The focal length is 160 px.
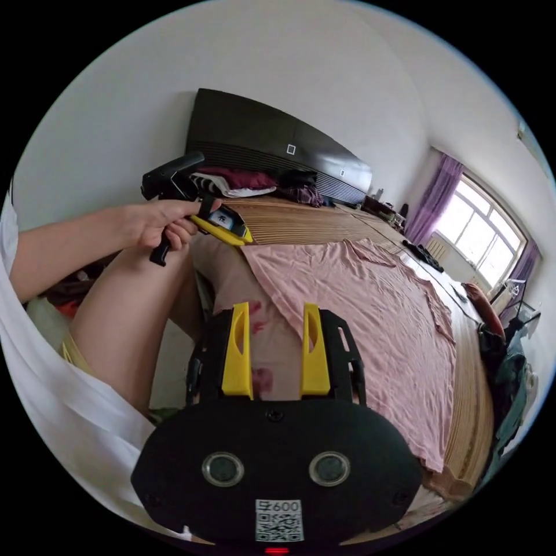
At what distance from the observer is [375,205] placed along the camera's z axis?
142.79 inches

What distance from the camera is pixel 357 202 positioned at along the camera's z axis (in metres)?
3.15

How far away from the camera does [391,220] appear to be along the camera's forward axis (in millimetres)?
3404

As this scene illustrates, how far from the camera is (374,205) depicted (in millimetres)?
3648

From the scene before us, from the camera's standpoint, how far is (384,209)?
11.459 ft
